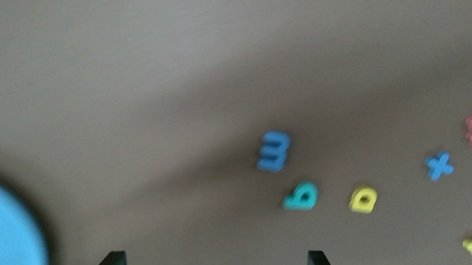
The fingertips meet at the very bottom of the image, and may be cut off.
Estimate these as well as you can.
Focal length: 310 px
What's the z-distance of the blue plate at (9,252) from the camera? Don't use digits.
three hundred seven millimetres
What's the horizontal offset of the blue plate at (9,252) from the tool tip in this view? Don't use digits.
left: two hundred twenty millimetres
